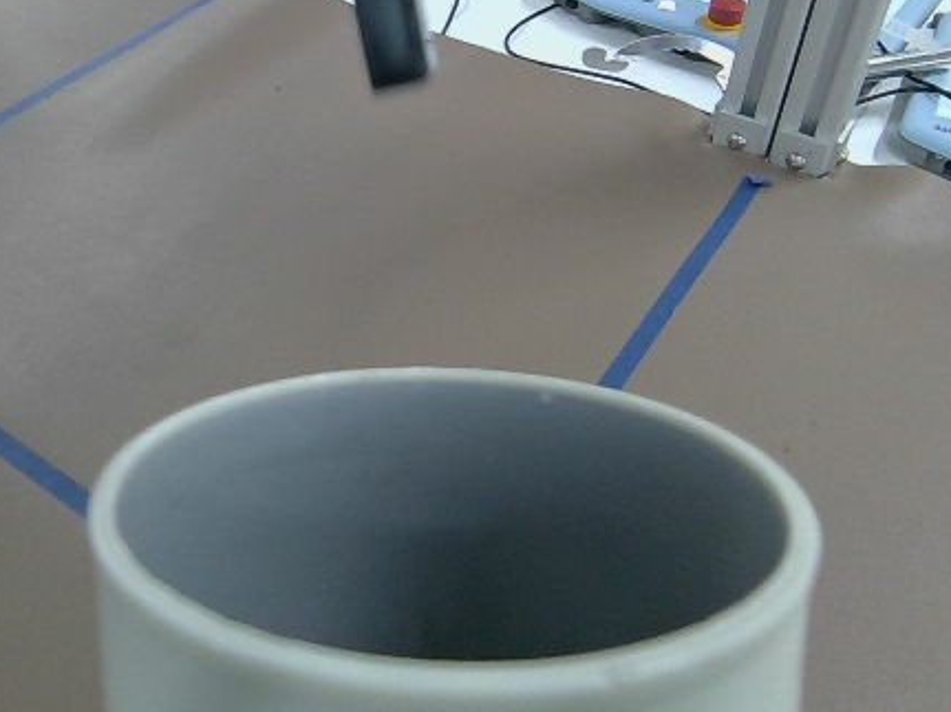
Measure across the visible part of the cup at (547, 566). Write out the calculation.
Physical size ≈ 9.3 cm
Edges: (98, 566), (817, 566)
Size in the image = 817 − 98 = 719 px
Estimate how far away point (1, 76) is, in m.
0.665
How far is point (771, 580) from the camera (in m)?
0.129
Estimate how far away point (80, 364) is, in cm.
46.5
